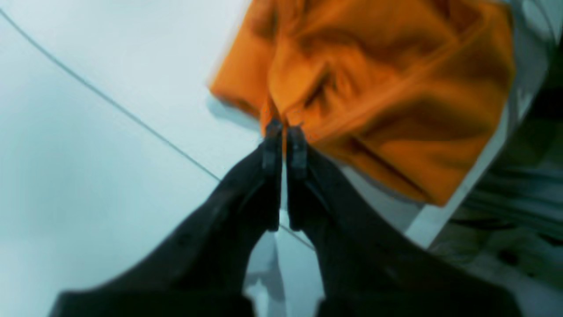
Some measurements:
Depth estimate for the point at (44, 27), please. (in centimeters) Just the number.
14.4
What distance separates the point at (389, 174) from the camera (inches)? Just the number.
7.6
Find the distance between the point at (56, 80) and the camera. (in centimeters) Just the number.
14.9
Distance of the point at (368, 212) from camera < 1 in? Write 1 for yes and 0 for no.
0
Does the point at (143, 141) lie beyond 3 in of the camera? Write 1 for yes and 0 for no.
1
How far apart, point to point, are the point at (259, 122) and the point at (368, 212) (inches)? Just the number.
4.9
